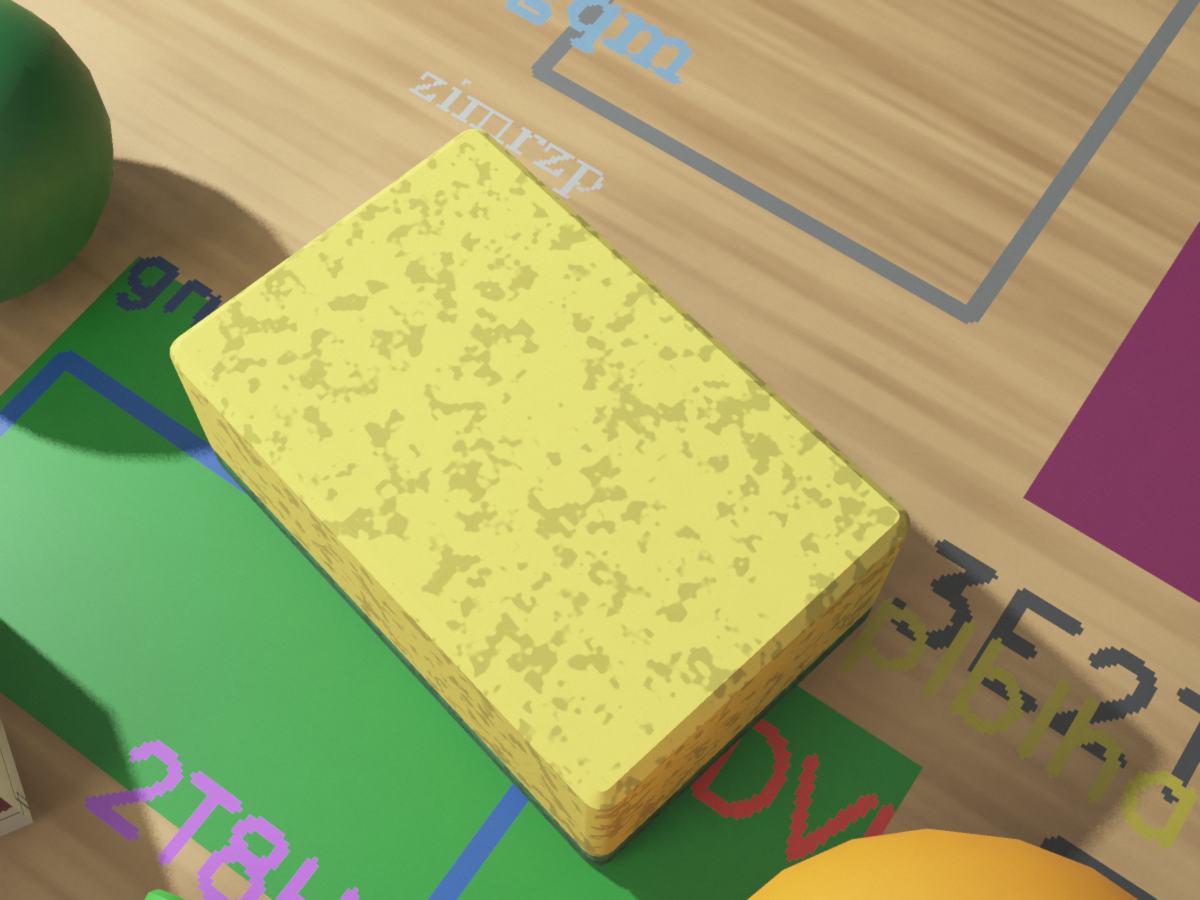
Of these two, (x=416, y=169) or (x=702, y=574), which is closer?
(x=702, y=574)

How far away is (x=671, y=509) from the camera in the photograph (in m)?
0.239

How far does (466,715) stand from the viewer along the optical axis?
9.91 inches

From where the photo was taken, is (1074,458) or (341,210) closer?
(1074,458)

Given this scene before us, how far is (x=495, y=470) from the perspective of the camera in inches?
9.49

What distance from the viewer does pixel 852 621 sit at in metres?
0.263

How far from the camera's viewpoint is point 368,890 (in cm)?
25.3

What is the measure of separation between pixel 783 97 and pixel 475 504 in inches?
5.10

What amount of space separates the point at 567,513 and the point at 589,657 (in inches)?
0.90

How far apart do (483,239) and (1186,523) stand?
5.28 inches

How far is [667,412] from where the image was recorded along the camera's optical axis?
0.246 meters

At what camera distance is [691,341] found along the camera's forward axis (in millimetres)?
252

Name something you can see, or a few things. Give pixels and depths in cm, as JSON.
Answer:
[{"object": "sponge", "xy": [540, 485], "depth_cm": 24.0}]

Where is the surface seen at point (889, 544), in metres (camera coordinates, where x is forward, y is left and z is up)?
(0.238, -0.043, -0.014)

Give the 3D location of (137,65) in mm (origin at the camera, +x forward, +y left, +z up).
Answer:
(325, 94, 78)

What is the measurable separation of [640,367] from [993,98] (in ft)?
0.395

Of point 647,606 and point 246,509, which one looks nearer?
point 647,606

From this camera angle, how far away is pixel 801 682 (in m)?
0.269
